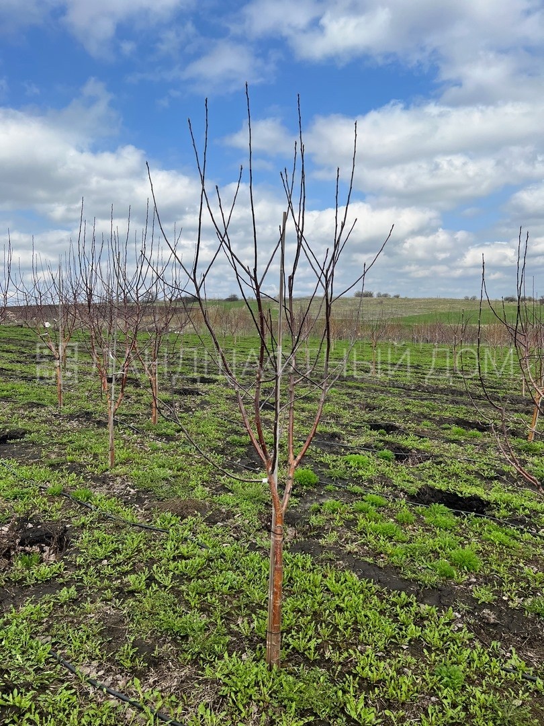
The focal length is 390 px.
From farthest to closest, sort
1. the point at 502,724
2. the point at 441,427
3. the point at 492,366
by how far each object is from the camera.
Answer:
the point at 492,366, the point at 441,427, the point at 502,724

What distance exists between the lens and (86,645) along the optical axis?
3172 mm

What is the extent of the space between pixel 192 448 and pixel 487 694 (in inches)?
239

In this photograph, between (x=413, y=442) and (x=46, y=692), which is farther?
(x=413, y=442)

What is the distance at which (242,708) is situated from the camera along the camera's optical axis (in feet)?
8.84

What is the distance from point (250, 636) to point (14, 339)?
2734 centimetres

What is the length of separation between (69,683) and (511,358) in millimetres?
28461

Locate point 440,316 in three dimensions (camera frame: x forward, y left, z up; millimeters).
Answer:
(60312, -25958, 7098)

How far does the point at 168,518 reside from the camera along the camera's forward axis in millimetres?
5156

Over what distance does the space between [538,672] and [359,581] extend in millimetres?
1550

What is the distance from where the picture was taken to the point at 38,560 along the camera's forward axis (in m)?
4.19

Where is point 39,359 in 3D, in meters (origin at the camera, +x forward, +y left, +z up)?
(17.98, 10.68, 0.14)

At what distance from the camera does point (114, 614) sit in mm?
3529

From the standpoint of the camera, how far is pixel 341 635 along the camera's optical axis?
3402 millimetres

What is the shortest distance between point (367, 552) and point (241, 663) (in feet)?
7.03

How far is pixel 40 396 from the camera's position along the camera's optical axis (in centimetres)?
1110

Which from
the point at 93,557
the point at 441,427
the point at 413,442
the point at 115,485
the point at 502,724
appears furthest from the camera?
the point at 441,427

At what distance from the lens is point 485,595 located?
13.0ft

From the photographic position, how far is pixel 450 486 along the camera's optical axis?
6.59 m

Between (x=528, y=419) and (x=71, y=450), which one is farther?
(x=528, y=419)

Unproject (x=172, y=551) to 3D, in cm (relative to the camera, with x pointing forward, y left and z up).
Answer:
(448, 114, -216)

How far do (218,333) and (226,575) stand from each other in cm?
2950
